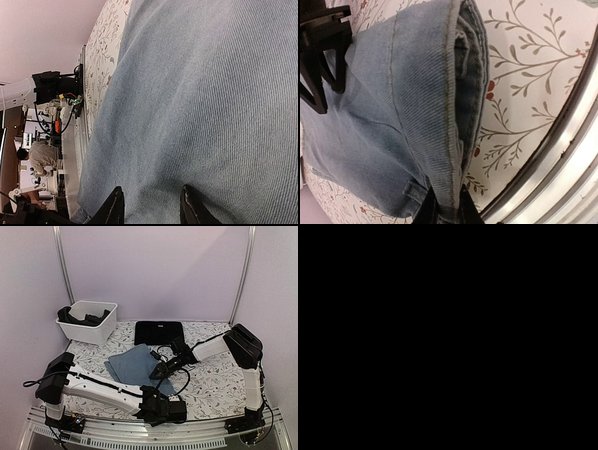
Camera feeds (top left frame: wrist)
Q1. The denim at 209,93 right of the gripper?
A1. yes

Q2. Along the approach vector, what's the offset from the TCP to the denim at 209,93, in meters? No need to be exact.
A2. 0.01 m

